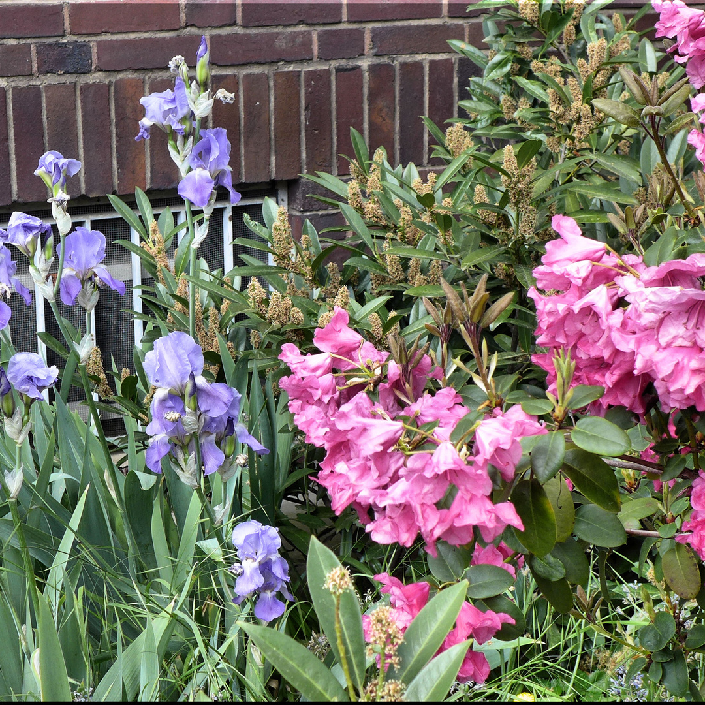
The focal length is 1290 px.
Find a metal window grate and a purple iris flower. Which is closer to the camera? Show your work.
Metal window grate: at (39, 311), depth: about 227.5 cm
Purple iris flower: at (261, 568), depth: about 141.9 cm
Depths: 141.9 < 227.5
Answer: purple iris flower
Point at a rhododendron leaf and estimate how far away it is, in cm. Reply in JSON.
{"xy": [534, 517], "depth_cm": 121.6}
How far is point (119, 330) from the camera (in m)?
2.33
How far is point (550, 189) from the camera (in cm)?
190.2
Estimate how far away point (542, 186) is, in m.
1.83
